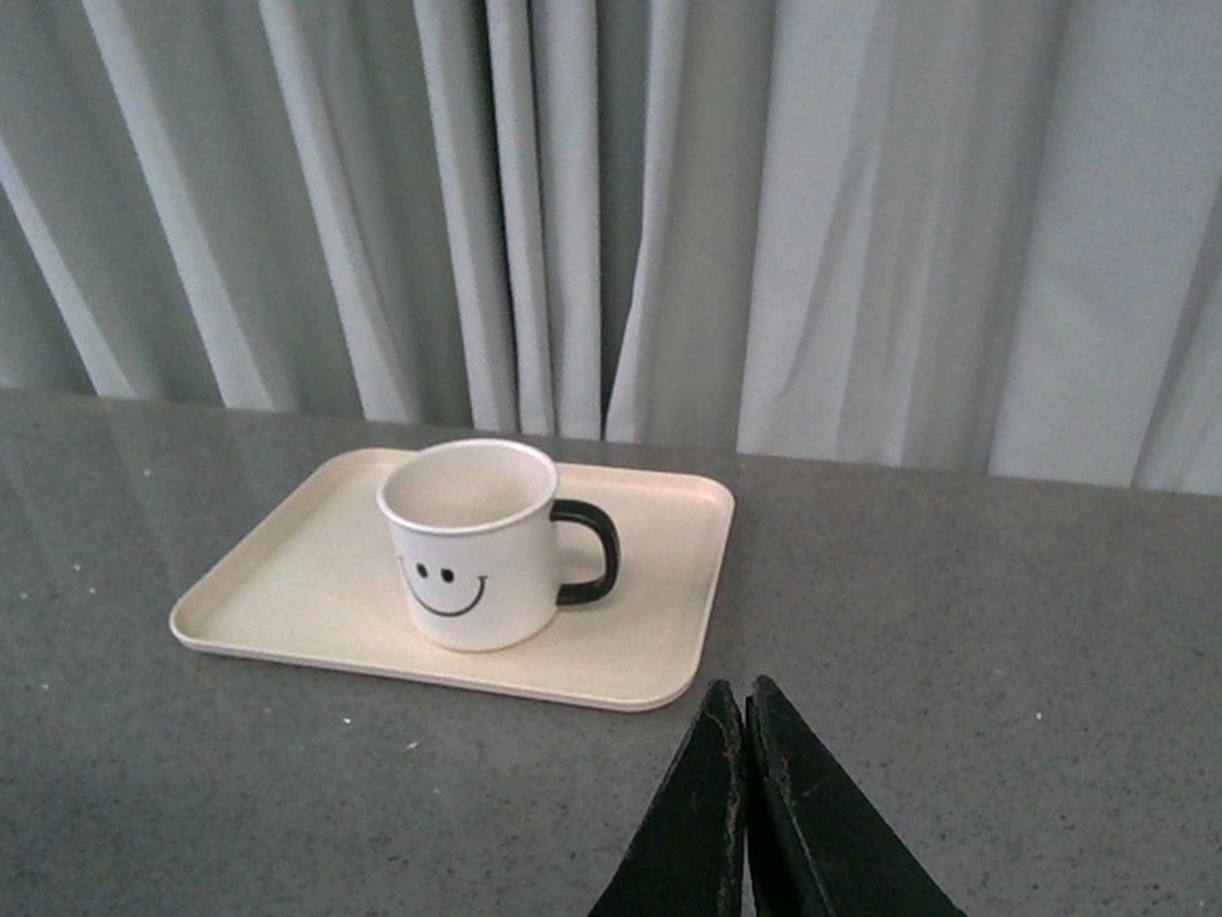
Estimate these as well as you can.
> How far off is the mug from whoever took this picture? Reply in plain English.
Estimated at 0.485 m.
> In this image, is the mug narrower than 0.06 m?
No.
